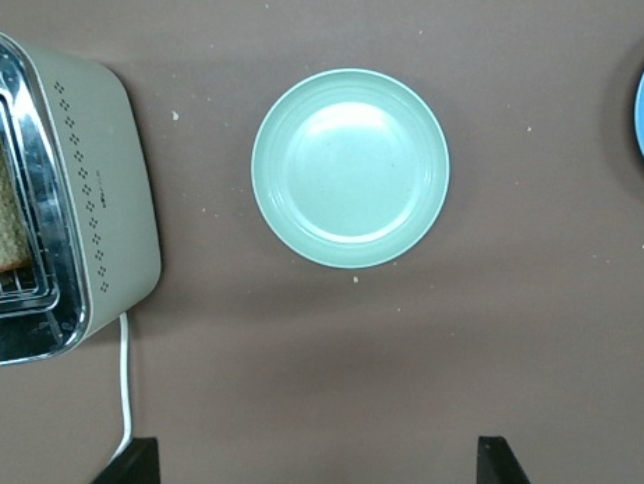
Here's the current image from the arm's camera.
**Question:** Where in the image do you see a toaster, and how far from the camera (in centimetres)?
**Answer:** (x=98, y=197), 45.3 centimeters

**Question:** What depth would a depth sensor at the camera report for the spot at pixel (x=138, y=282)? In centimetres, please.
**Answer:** 52.6 centimeters

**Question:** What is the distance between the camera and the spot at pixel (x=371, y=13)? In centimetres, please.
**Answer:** 53.6 centimeters

